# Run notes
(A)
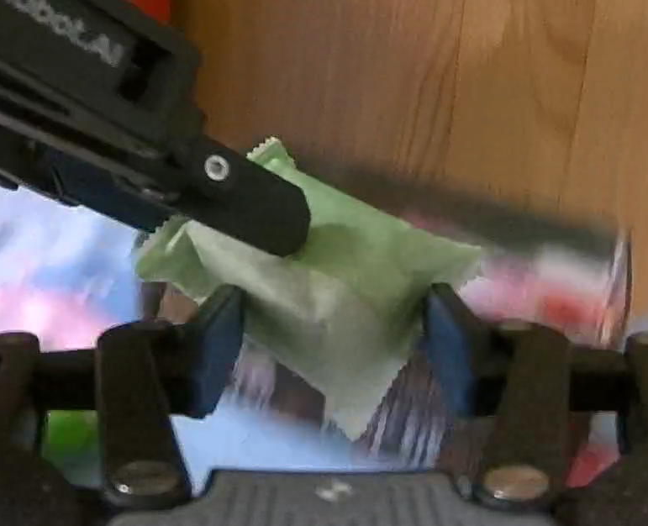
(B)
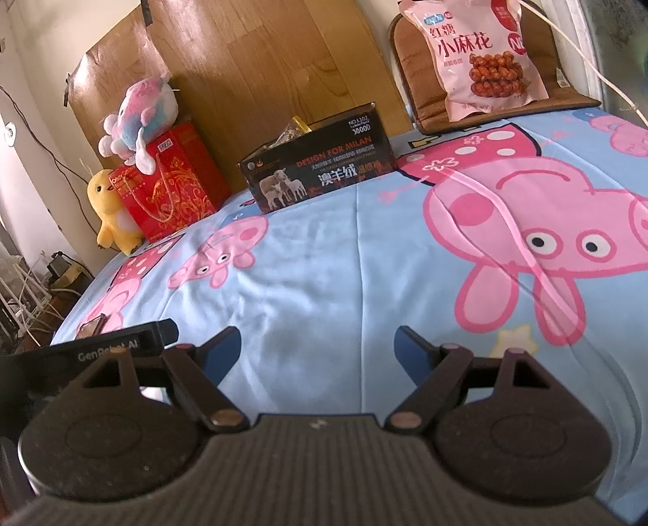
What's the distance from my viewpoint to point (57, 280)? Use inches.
About 24.5 in.
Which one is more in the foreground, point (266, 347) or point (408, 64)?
Point (266, 347).
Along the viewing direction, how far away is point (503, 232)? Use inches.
About 7.6 in.
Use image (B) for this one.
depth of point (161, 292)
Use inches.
About 14.3 in.
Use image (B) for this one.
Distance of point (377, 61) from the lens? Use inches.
About 18.4 in.
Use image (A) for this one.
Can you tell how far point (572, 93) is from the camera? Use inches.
About 14.9 in.
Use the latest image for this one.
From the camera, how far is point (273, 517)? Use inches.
About 1.2 in.
